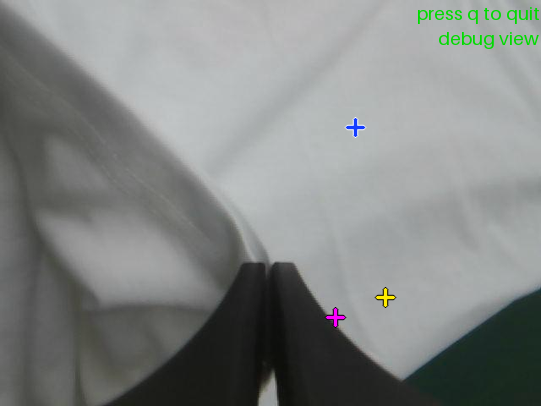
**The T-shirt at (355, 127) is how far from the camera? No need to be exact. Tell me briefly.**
9 inches, roughly.

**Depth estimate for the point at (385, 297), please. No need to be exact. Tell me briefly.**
The camera is 9 inches from the point at (385, 297).

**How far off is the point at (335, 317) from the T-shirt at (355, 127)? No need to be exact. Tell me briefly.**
I get 4 inches.

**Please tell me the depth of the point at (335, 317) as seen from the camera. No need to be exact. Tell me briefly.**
Estimated at 8 inches.

